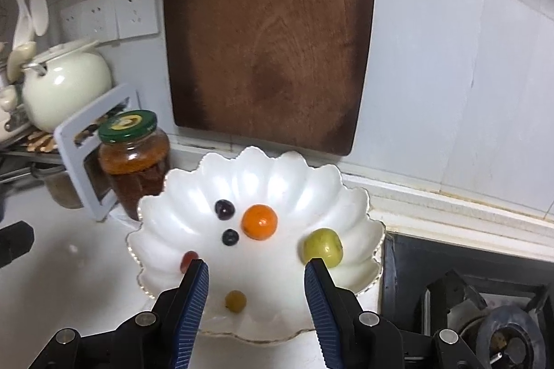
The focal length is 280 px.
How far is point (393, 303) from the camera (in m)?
0.28
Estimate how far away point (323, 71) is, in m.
0.30
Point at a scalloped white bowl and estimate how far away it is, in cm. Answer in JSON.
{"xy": [309, 198], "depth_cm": 39.2}
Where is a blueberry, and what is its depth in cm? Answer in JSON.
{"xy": [225, 208], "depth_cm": 37.4}
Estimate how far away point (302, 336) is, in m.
0.26
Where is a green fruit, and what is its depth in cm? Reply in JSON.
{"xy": [321, 243], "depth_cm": 29.4}
